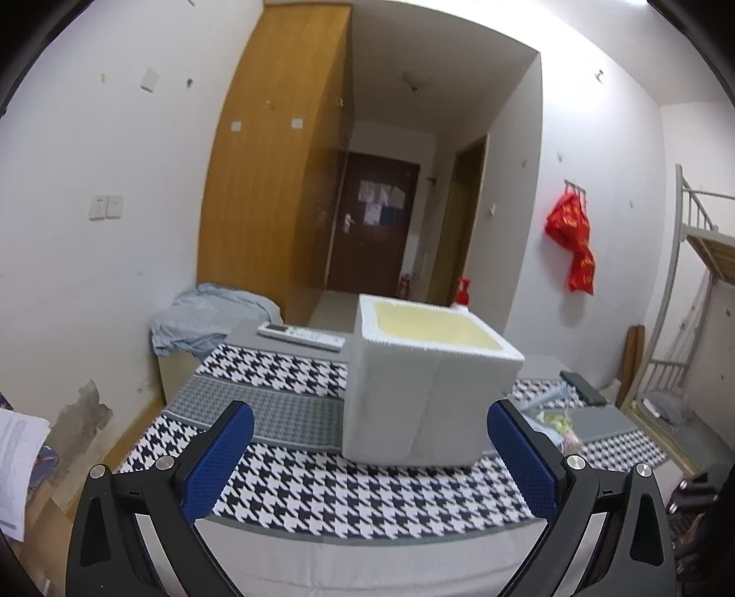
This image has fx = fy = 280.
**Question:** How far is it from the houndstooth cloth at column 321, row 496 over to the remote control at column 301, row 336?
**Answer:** Roughly 14.8 in.

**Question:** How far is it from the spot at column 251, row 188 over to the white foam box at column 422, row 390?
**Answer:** approx 57.8 in

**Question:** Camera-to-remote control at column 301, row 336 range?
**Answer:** 22.9 in or so.

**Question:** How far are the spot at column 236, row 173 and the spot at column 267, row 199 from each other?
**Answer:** Roughly 10.0 in in a straight line.

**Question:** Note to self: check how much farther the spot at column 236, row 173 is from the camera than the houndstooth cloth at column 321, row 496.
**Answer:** Around 40.3 in, I think.

